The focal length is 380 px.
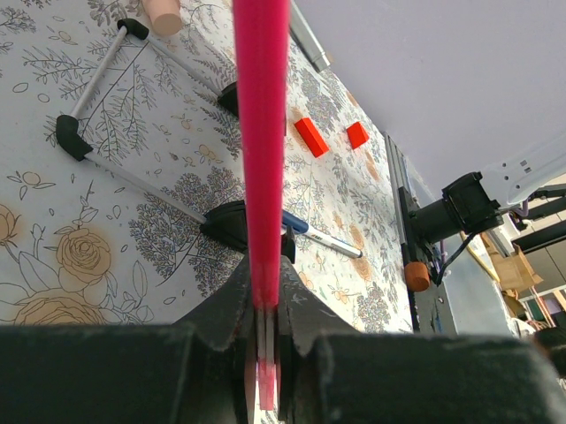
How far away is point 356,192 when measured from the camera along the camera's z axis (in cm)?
53.2

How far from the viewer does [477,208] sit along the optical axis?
568 millimetres

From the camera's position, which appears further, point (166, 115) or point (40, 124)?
point (166, 115)

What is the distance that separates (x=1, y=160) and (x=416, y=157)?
34.88 inches

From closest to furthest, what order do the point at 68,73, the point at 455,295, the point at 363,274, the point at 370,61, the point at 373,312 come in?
the point at 68,73 → the point at 373,312 → the point at 363,274 → the point at 455,295 → the point at 370,61

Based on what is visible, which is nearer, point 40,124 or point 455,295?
point 40,124

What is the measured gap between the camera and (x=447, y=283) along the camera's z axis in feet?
2.221

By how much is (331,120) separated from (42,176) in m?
0.479

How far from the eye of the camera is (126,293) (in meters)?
0.187

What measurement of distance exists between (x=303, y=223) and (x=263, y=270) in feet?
0.873

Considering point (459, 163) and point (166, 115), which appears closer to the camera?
point (166, 115)

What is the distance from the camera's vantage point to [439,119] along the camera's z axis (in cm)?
86.0

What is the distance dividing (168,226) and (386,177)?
54.1 centimetres

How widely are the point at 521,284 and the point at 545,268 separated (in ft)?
4.354

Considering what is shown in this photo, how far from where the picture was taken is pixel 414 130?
2.889ft

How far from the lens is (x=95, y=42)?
0.257 meters

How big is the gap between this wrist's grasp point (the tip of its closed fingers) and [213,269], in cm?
10.2

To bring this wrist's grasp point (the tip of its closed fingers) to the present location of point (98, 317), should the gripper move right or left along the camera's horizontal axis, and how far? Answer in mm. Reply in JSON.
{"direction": "left", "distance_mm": 78}

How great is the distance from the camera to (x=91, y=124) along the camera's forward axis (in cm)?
22.1

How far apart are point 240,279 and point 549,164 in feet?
1.678

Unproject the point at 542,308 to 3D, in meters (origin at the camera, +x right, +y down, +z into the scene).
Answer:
(2.300, 0.859, 3.400)

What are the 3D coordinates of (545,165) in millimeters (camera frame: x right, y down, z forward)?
(330, -58, 485)

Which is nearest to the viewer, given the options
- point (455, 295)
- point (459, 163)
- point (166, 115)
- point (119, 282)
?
point (119, 282)

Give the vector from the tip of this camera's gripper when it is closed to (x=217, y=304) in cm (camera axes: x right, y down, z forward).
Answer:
(-0.9, 0.2, -5.6)

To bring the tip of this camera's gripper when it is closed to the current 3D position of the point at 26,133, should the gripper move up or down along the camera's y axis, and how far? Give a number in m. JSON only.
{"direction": "up", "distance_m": 0.060}

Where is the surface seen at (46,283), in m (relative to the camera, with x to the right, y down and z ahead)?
(-0.102, 0.031, 0.160)

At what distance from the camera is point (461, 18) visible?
2.392 ft
